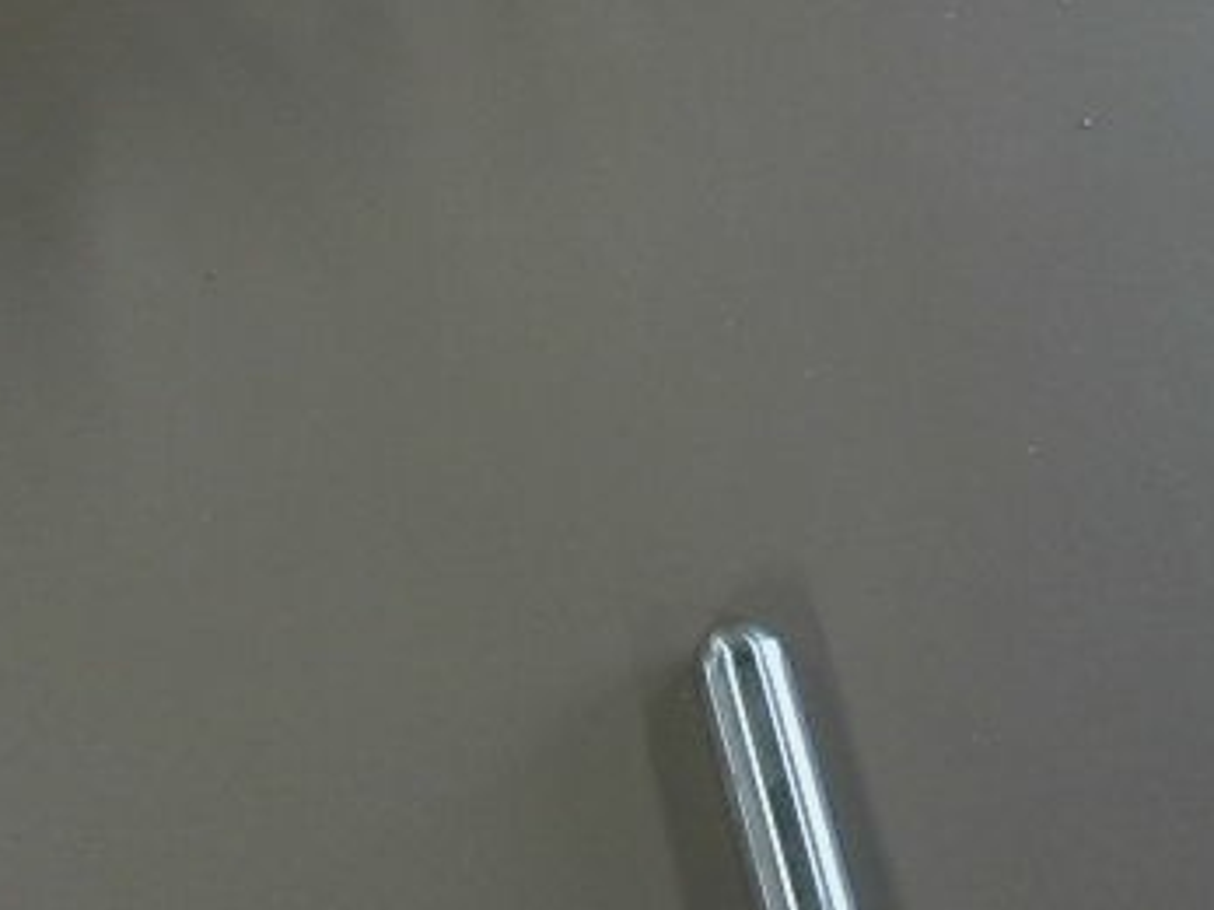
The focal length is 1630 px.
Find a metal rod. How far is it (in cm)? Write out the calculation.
Location: (767, 757)
Edges: (747, 857), (835, 833)
Size in pixels = √((835 - 747)² + (857 - 833)²) = 91 px
Actual size ≈ 2.1 cm
Depth = focal length · actual size / size in pixels = 1630 · 2.1 / 91 = 37.6 cm
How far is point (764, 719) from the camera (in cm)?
39.2
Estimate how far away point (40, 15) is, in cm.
43.4
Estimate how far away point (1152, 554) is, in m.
0.43
